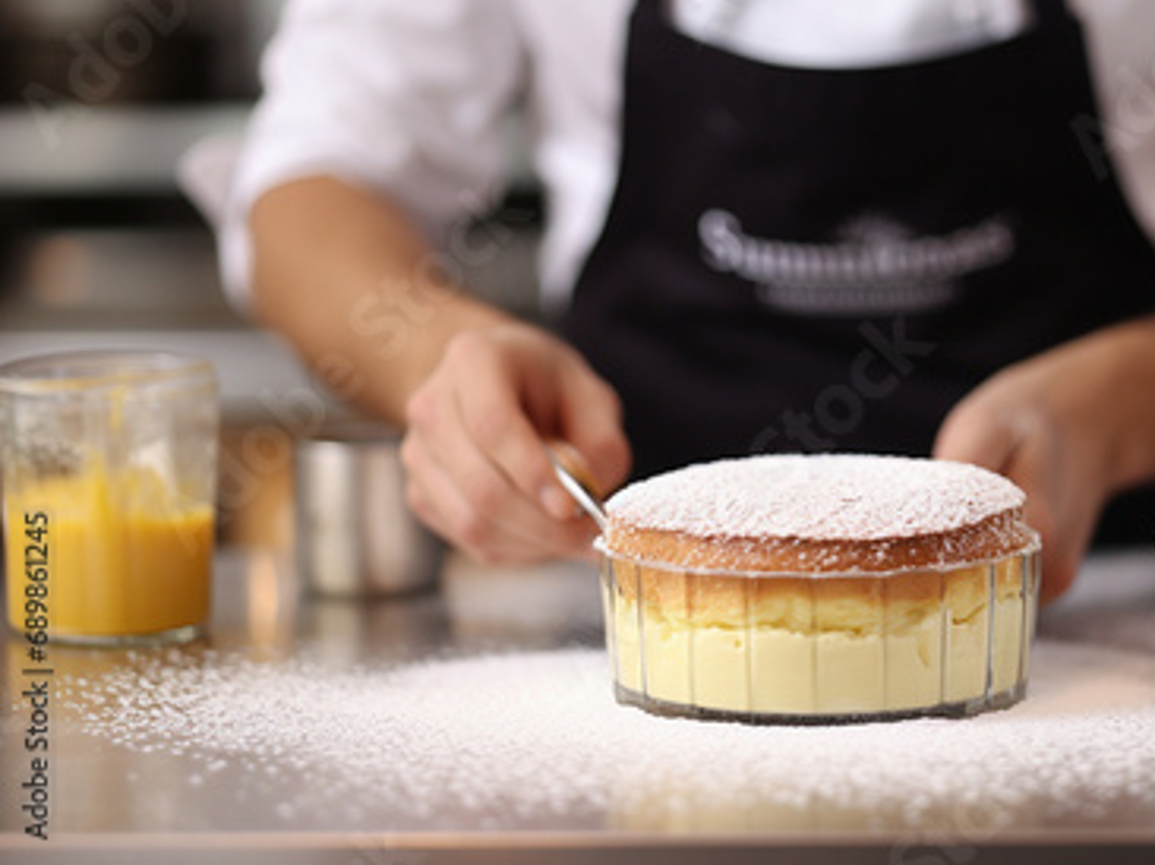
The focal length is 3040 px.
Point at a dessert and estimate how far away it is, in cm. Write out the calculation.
Location: (818, 588)
Endpoints: (604, 591), (1036, 585)
Size in the image = √((1036 - 604)² + (591 - 585)²) = 432 px
Physical size ≈ 15.3 cm
Depth = focal length · physical size / size in the image = 3040 · 15.3 / 432 = 107.7 cm
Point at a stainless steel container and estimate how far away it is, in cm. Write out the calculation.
Location: (358, 516)
Endpoints: (329, 427), (386, 595)
Size in the image = √((386 - 329)² + (595 - 427)²) = 177 px
Physical size ≈ 7.8 cm
Depth = focal length · physical size / size in the image = 3040 · 7.8 / 177 = 134.0 cm
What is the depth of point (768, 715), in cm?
106.9
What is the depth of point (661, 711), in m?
1.090
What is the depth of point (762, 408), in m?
1.524
